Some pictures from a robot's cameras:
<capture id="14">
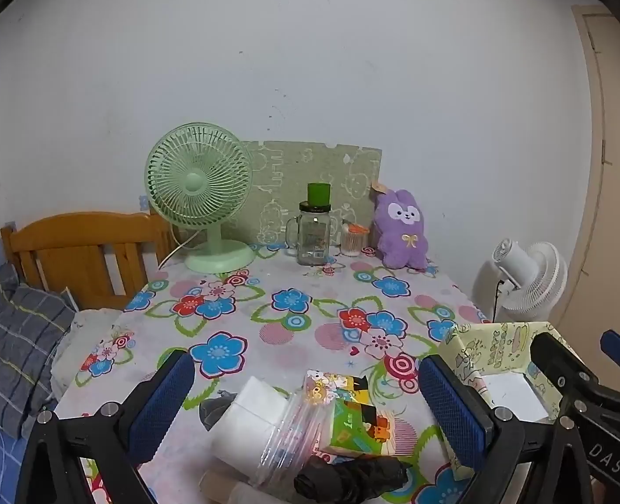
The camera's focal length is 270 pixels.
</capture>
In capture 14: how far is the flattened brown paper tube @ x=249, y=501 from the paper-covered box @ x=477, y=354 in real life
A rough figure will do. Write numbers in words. Twelve inches.
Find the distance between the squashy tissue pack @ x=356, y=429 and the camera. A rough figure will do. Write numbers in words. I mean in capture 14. Eight inches.
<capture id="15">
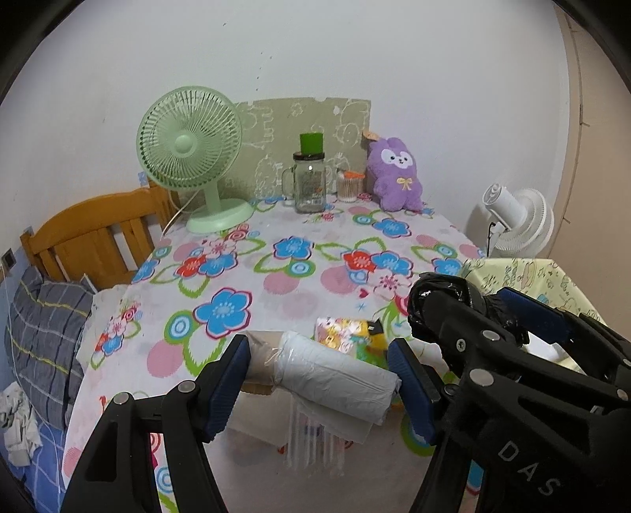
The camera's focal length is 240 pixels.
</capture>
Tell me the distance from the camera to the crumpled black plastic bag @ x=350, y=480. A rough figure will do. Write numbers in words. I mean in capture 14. Six inches.
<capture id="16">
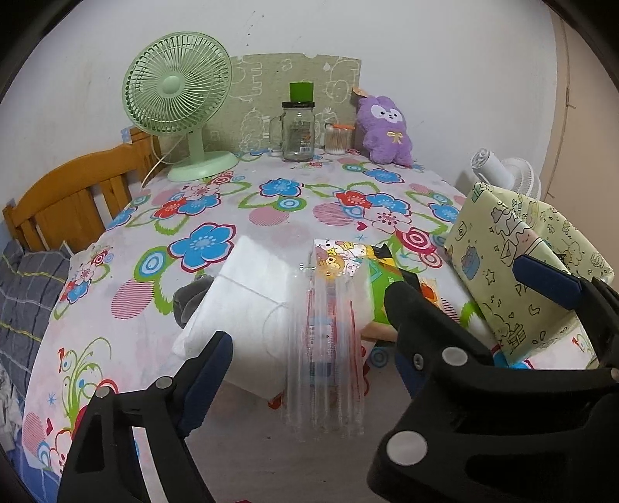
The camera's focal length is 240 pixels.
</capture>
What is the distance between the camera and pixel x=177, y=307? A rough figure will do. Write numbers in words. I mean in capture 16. Five inches.
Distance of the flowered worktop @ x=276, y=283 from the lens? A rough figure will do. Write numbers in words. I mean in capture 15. Fourteen inches.
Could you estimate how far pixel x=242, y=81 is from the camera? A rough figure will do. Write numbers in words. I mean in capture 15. Eighteen inches.
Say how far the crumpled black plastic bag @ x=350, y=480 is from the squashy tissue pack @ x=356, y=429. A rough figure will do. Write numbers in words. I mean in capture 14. Two inches.
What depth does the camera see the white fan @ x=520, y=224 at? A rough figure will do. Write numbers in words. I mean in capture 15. Twenty-three inches.
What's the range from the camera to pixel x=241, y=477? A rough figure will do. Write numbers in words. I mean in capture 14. Seven inches.
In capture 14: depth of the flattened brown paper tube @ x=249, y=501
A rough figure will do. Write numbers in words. Six inches.
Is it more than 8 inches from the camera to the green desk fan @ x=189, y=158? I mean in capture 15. Yes.
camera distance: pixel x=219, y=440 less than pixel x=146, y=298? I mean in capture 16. Yes.
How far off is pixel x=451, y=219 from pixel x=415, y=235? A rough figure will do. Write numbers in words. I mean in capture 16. Four inches.
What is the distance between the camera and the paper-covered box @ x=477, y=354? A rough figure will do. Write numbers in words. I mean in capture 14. Eleven inches.
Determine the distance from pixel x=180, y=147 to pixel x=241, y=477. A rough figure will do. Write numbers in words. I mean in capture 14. Twenty inches.
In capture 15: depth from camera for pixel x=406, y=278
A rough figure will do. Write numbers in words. Fourteen inches.
